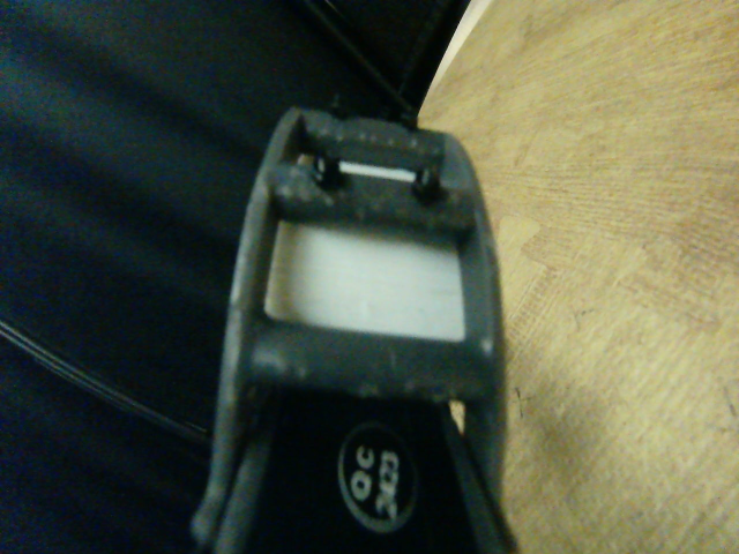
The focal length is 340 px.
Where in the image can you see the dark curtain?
[116,230]

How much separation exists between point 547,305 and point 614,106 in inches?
4.75

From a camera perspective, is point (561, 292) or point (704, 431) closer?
point (704, 431)

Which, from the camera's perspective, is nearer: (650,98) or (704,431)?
(704,431)

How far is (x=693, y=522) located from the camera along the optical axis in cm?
8.7

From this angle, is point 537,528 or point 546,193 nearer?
point 537,528

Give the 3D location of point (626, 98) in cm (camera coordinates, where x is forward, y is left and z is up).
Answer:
(18.4, -16.4, 8.2)

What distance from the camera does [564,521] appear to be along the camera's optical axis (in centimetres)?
12.3

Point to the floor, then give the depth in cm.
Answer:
[625,290], 13.9 cm

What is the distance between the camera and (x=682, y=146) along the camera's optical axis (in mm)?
141

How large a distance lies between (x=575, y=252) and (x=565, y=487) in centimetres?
10.5

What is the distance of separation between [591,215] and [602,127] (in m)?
0.059

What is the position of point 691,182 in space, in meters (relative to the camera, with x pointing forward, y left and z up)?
(0.131, -0.145, 0.026)

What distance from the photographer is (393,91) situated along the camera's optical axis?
2.521 ft

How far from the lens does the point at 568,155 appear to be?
0.210 metres

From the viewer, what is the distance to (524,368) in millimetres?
172

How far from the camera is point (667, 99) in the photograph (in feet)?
0.517

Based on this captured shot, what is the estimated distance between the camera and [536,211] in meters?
0.217
